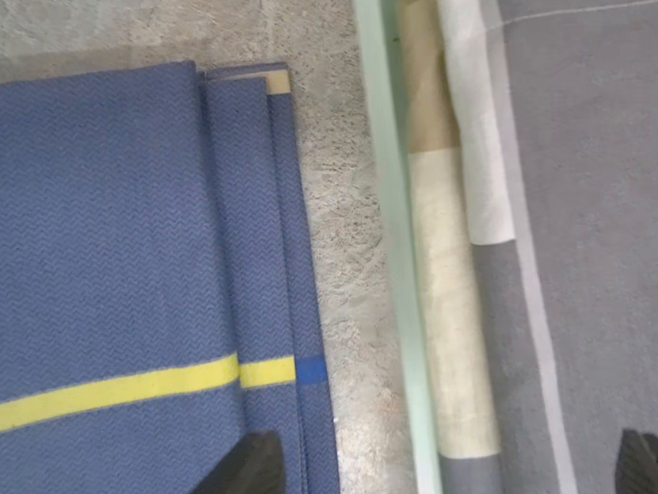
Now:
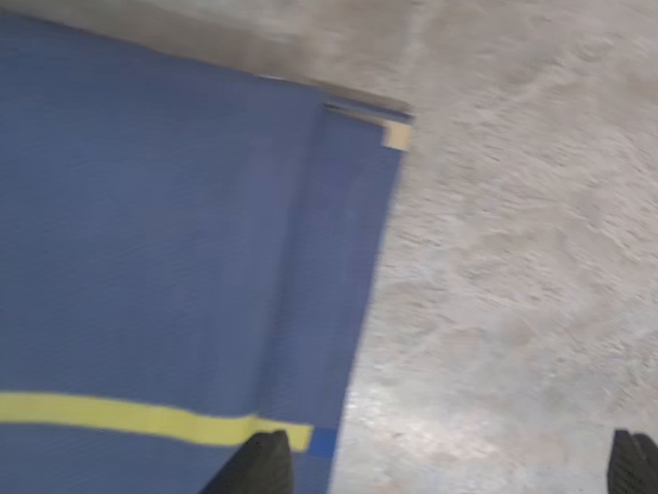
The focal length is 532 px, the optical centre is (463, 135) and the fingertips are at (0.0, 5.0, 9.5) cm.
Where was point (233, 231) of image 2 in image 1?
[159, 200]
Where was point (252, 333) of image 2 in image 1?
[206, 282]
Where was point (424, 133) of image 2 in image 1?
[306, 74]
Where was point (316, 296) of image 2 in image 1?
[256, 239]
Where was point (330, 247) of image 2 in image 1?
[253, 193]
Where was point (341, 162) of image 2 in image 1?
[235, 118]
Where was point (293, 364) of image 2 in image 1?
[255, 304]
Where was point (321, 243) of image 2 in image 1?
[243, 191]
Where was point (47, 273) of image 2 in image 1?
[25, 284]
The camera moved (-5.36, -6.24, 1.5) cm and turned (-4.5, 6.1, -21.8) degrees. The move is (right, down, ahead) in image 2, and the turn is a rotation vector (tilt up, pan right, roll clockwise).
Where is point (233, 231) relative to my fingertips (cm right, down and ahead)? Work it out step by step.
Match in image 1: (159, 200)
Lens distortion: small
Corrected for the turn = (159, 200) rotated by (4.5, -6.1, 21.8) degrees = (85, 25)
Parallax in y = 25 - 231 = -206 px
Pixels from centre = 25 - 135 = -110 px
Depth = (focal length * move down - pixels from centre * move ahead) / parallax = (532 * (-6.24) - (-110) * 1.5) / (-206) = (-3319.68 - (-165)) / (-206) = -3154.68 / (-206) = 15.3 cm
Right of the camera: about -6.6 cm
Down from the camera: about 2.6 cm
Offset = (right, down, depth) - fingertips = (-6.6, 2.6, 15.3) - (0.0, 5.0, 9.5) = (-6.6, -2.4, 5.8) cm
Between the fingers? no
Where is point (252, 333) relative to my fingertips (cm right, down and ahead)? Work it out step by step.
Match in image 1: (206, 282)
Lens distortion: small
Corrected for the turn = (206, 282) rotated by (4.5, -6.1, 21.8) degrees = (106, 125)
Parallax in y = 125 - 333 = -208 px
Pixels from centre = 125 - 135 = -10 px
Depth = (focal length * move down - pixels from centre * move ahead) / parallax = (532 * (-6.24) - (-10) * 1.5) / (-208) = (-3319.68 - (-15)) / (-208) = -3304.68 / (-208) = 15.9 cm
Right of the camera: about -6.3 cm
Down from the camera: about 5.5 cm
Offset = (right, down, depth) - fingertips = (-6.3, 5.5, 15.9) - (0.0, 5.0, 9.5) = (-6.3, 0.5, 6.4) cm
Between the fingers? no
